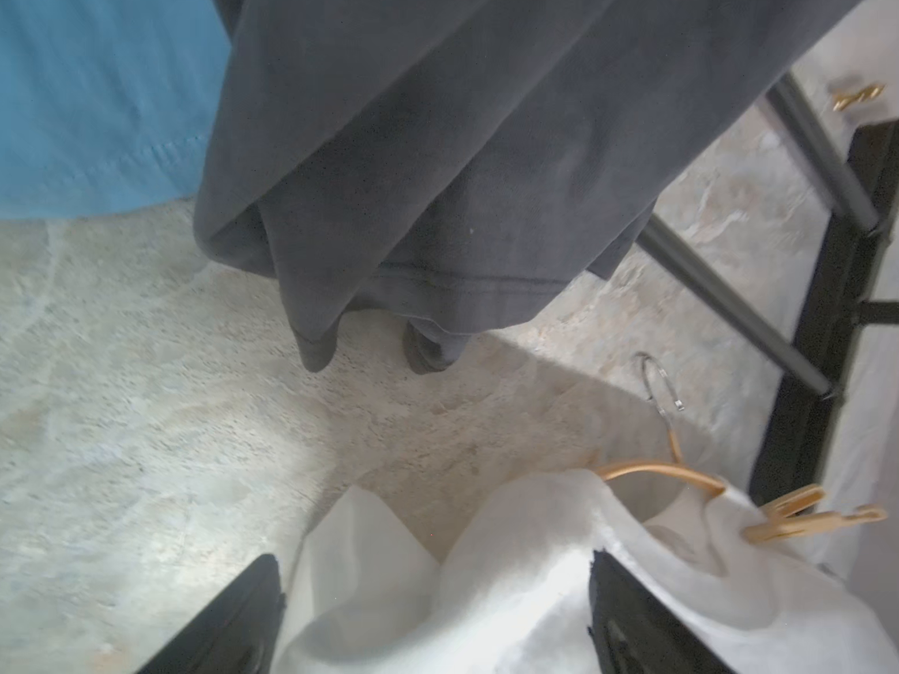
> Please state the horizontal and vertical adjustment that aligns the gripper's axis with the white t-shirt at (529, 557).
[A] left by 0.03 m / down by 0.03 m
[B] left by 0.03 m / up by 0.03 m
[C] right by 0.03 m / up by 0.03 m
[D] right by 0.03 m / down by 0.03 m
D
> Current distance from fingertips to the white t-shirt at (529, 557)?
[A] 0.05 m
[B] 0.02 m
A
